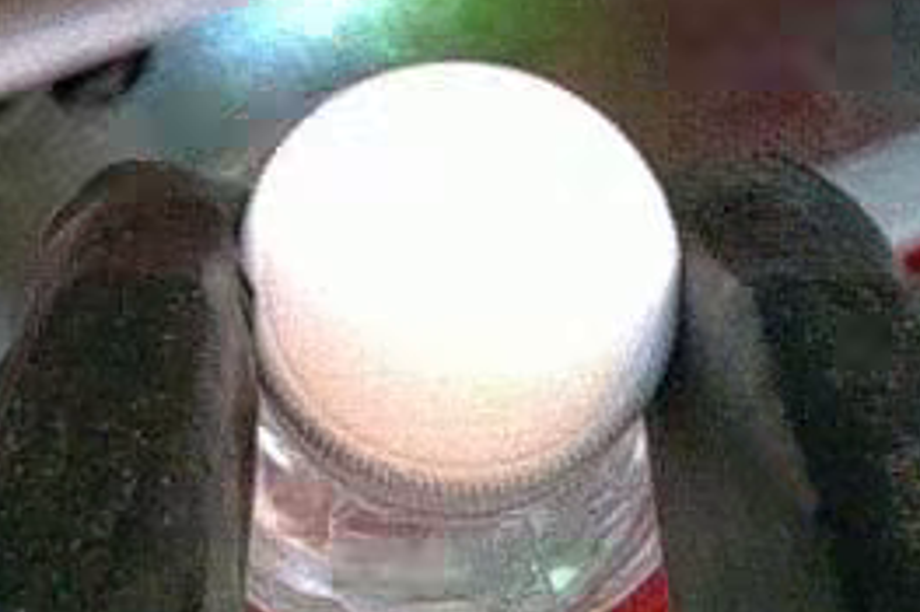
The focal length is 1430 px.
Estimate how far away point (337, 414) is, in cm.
8.6
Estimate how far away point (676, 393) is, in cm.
8.6
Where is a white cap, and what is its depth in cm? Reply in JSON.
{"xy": [460, 236], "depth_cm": 8.7}
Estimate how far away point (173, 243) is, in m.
0.08
